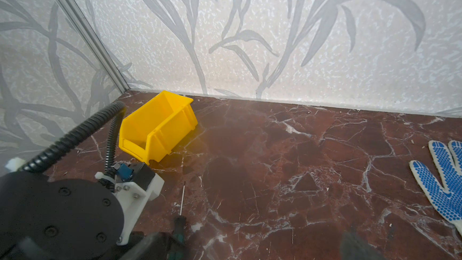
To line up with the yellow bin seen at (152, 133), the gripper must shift left.
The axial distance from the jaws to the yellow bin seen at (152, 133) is 11.8 in.
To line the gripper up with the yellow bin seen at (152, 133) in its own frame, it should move 8.3 in to the left and 3.4 in down.
